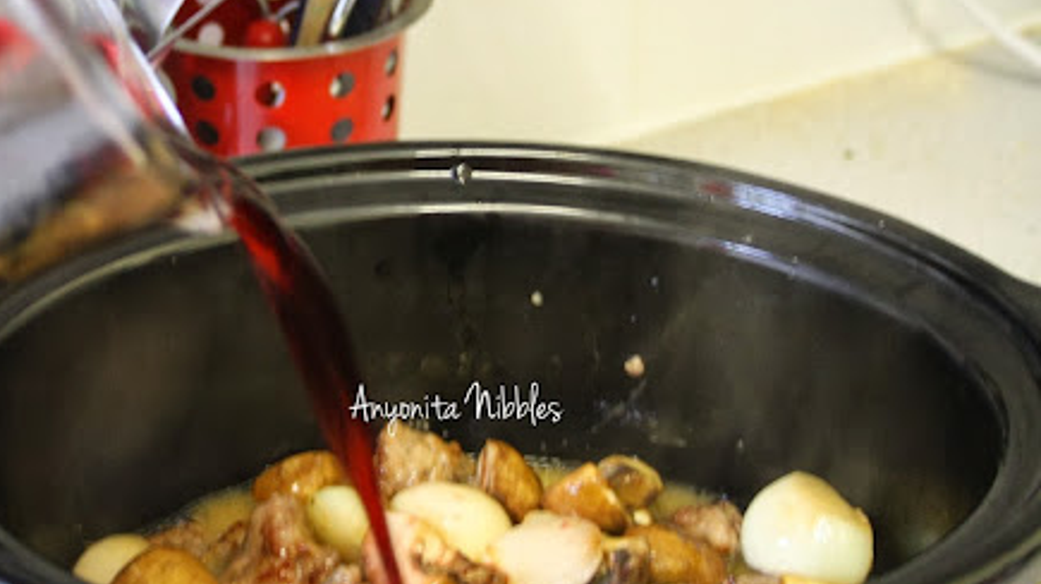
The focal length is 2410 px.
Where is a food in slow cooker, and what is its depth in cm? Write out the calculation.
Position in the image: (491, 551)
Edges: (75, 566), (865, 551)
Apparent size = √((865 − 75)² + (566 − 551)²) = 790 px
Real size ≈ 25.0 cm
Depth = focal length × real size ÷ apparent size = 2410 × 25.0 ÷ 790 = 76.3 cm
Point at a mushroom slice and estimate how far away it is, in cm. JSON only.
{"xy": [434, 573], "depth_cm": 73.1}
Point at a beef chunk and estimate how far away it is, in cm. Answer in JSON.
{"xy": [276, 566], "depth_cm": 76.2}
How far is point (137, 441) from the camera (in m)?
0.81
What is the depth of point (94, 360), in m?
0.78
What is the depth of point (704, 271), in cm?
80.2
